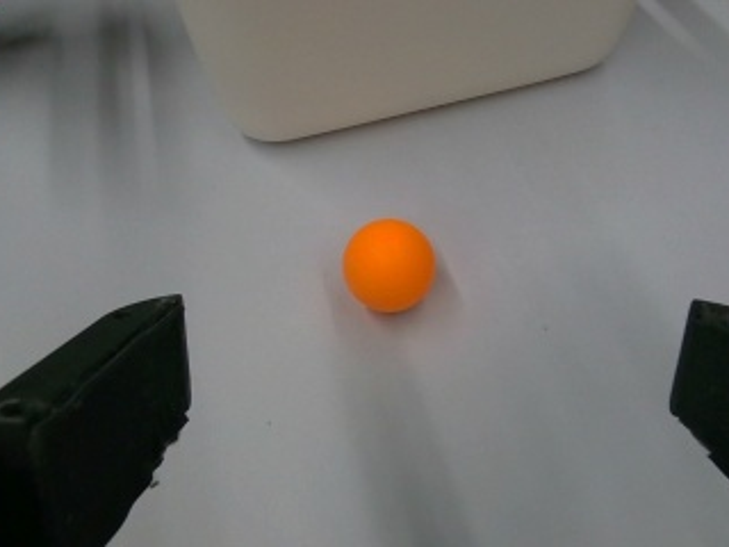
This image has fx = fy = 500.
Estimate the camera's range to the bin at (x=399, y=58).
Around 9.7 inches.

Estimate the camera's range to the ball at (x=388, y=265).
Around 7.8 inches.

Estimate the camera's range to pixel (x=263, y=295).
Around 9.2 inches.

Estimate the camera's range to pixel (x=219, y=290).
Around 9.3 inches.

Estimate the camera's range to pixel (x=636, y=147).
Around 10.6 inches.

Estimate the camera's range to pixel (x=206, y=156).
Around 11.1 inches.

